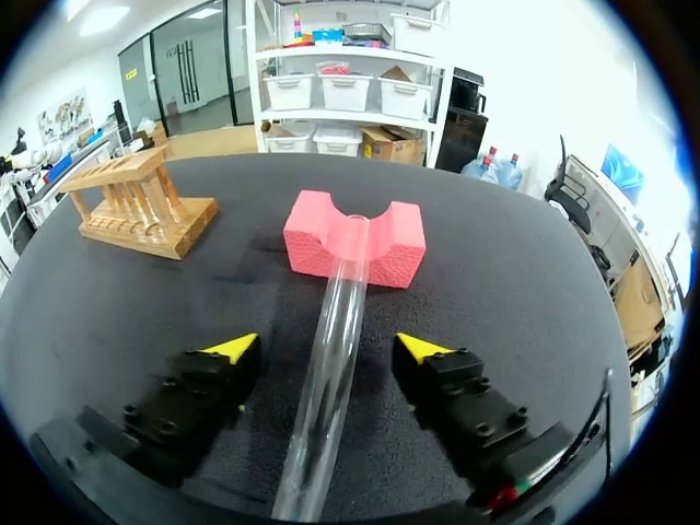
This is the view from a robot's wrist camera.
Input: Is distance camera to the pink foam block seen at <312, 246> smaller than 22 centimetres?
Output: yes
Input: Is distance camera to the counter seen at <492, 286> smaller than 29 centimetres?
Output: yes
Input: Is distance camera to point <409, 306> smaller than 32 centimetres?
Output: yes
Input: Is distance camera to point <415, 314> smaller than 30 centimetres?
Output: yes
